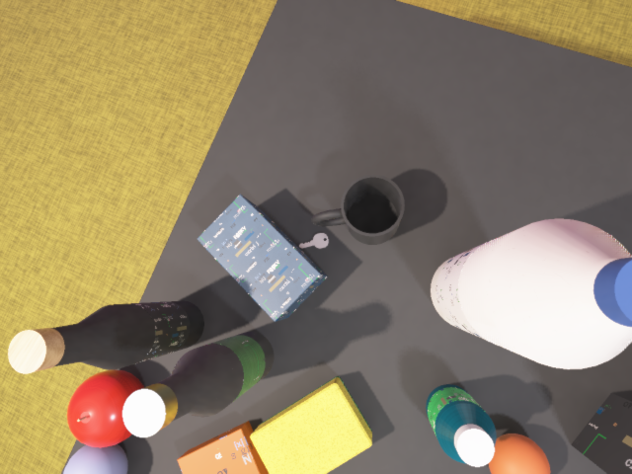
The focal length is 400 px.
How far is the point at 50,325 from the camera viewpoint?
4.615 ft

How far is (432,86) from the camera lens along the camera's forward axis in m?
0.502

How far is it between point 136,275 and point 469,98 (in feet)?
4.094

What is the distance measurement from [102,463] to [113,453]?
0.015 metres

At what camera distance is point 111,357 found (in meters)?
0.345

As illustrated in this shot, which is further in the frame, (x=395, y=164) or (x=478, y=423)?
(x=395, y=164)

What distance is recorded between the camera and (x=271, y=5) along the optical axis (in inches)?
57.21

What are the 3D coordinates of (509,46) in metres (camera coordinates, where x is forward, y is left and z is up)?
(0.495, -0.241, 0.237)

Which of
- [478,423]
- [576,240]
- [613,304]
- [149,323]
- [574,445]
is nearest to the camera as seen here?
[613,304]

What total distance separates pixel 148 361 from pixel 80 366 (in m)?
1.090

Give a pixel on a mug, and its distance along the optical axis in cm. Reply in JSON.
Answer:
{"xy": [367, 209], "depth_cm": 48.8}

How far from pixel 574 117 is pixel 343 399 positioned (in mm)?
424

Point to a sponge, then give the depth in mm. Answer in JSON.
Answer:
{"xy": [313, 433], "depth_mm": 428}

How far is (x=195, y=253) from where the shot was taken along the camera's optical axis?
0.517 metres

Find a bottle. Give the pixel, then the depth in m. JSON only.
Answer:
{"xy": [200, 383], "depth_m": 0.315}

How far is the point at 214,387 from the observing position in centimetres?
32.6

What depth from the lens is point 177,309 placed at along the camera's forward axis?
0.452 m

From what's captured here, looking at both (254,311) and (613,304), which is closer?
(613,304)

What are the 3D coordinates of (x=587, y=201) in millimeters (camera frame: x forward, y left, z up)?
(457, -312, 40)

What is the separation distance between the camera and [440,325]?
0.462 metres
